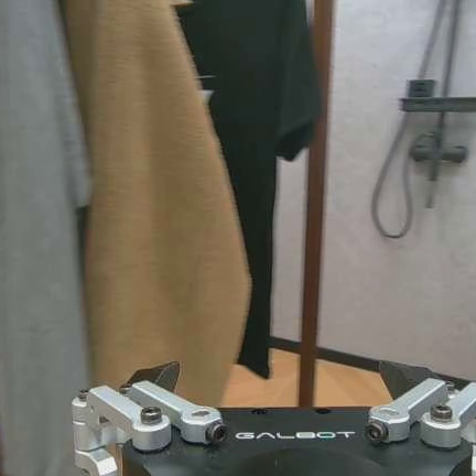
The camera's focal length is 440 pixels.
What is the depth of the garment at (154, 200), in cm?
40.6
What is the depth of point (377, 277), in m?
1.791
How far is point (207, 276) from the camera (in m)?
0.424
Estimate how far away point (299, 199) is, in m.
1.848
